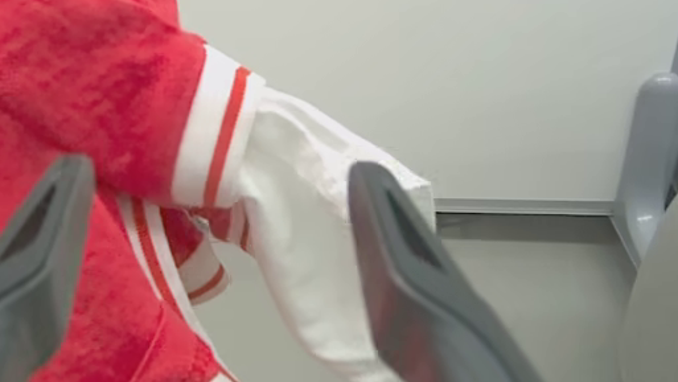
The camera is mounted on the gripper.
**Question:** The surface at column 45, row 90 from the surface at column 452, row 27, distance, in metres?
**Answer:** 0.589 metres

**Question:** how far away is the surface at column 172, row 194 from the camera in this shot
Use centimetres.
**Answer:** 15.7 centimetres

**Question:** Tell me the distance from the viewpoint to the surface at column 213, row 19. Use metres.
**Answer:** 0.676 metres

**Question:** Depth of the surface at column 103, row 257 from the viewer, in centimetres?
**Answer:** 14.4 centimetres

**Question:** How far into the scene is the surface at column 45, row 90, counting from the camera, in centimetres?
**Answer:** 13.0 centimetres

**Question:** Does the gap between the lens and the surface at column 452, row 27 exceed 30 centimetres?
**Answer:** yep

